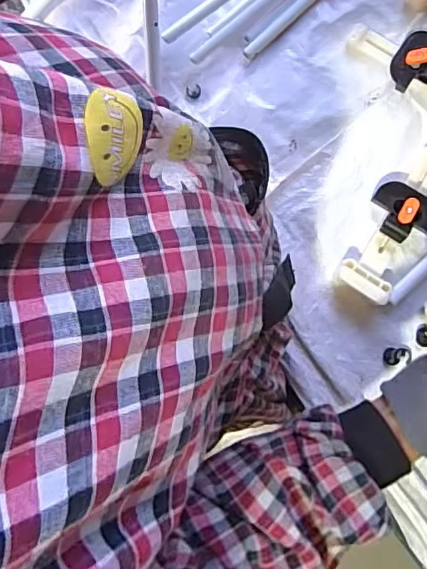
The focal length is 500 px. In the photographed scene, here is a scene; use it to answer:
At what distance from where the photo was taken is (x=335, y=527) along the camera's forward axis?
37.2 cm

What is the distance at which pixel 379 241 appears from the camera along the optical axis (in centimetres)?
58.9

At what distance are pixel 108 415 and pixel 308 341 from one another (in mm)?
420

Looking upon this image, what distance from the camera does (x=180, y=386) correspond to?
8.34 inches

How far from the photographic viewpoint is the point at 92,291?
7.33 inches

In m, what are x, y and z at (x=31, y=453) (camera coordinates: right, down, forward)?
(-0.050, 0.044, 0.166)

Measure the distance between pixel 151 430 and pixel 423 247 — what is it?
1.590 ft

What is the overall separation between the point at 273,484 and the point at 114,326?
24.3 centimetres

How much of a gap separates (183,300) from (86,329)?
0.046 m

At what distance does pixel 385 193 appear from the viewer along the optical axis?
22.07 inches

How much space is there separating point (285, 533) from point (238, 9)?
563mm

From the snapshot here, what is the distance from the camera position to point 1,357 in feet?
0.519

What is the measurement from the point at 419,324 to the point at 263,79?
353 mm

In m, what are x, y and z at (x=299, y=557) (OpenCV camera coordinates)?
(0.060, 0.168, 0.382)

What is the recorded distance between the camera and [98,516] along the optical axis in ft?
0.673

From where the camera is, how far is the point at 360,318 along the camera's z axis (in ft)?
1.972

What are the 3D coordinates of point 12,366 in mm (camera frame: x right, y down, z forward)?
(-55, 19, 158)

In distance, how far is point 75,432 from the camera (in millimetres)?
177
